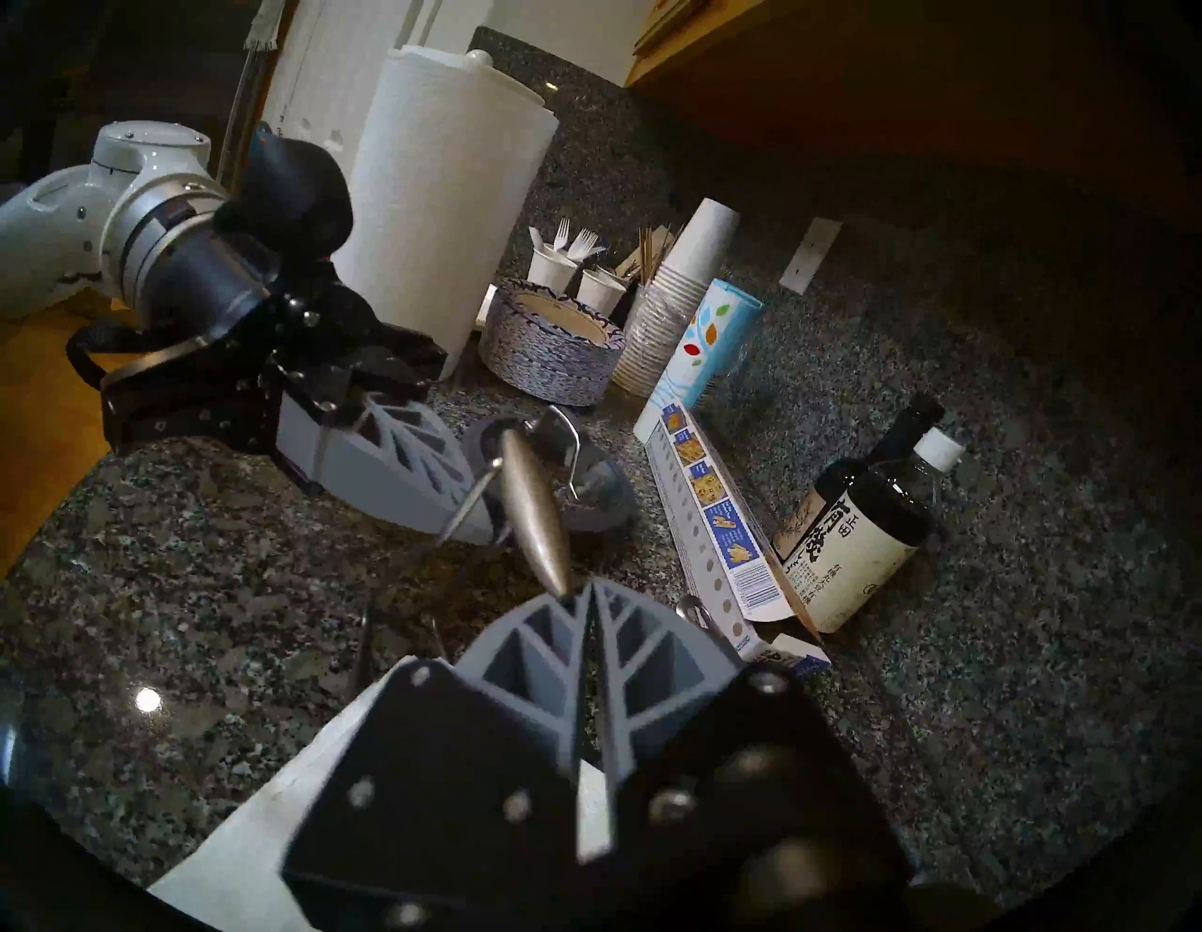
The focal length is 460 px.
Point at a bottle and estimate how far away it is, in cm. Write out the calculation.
Location: (878, 522)
Endpoints: (842, 493), (909, 556)
Size in the image = √((909 − 842)² + (556 − 493)²) = 92 px
Actual size ≈ 6.6 cm
Depth = focal length × actual size ÷ size in the image = 460 × 6.6 ÷ 92 = 33.0 cm
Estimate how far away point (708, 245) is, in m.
0.610
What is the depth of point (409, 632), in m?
0.244
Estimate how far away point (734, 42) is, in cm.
42.4
